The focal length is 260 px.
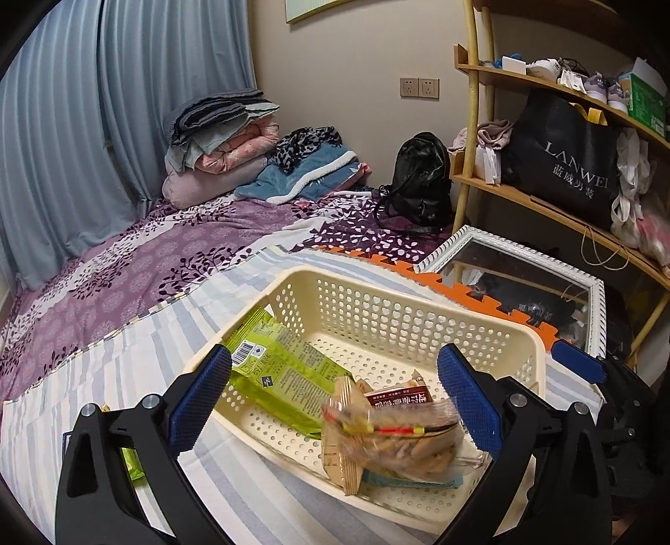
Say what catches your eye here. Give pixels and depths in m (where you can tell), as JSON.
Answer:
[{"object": "green packet", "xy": [284, 368], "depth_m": 0.221}, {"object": "clear crinkled bag", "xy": [398, 435]}, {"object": "striped sheet", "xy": [126, 368], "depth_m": 0.319}, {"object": "shelf", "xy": [545, 206], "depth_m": 0.452}]

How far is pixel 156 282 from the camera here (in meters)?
0.649

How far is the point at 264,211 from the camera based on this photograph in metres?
0.968

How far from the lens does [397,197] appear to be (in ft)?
2.766

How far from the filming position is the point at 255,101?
3.410ft

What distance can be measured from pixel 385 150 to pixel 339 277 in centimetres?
96.5

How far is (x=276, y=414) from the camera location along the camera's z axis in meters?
0.223

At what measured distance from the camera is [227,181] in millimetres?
1146

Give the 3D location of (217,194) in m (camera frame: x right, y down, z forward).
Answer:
(-0.570, -0.396, 1.147)

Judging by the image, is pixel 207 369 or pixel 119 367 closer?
pixel 207 369

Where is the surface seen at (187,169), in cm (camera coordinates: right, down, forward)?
(-70.5, -51.1, 104.4)

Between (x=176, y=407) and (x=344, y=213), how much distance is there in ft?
2.942

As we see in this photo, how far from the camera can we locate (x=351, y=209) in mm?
924

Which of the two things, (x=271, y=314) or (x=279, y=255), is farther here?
(x=279, y=255)

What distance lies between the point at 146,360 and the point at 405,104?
1.152m

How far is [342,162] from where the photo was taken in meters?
1.122

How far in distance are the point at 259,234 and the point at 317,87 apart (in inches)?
35.03

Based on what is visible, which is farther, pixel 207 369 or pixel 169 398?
pixel 207 369
